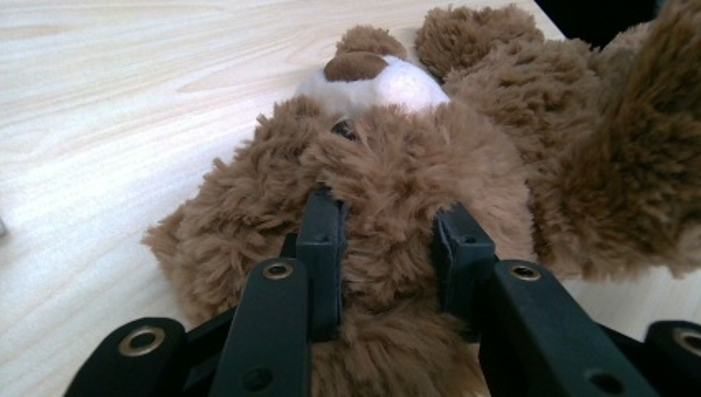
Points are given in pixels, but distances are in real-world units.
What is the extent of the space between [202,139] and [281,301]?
158 millimetres

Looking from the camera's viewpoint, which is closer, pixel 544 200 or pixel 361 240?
pixel 361 240

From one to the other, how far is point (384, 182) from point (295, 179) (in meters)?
0.031

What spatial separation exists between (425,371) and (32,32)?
245 millimetres

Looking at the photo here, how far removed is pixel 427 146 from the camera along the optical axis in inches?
3.94

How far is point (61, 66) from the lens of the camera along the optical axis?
184 millimetres

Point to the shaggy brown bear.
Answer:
(397,164)

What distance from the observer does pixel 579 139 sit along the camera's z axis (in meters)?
0.126

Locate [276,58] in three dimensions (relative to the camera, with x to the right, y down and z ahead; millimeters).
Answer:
(-49, -93, 239)

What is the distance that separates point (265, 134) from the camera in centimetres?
12.6

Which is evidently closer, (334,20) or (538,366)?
(538,366)

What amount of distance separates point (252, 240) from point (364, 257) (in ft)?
0.115

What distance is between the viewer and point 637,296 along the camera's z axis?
276mm

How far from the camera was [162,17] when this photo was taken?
21.9 cm

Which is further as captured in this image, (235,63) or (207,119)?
(235,63)

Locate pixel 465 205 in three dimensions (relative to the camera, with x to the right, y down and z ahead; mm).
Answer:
(31, 2, 97)

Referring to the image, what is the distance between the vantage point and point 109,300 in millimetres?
151

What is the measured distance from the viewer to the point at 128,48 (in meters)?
0.202
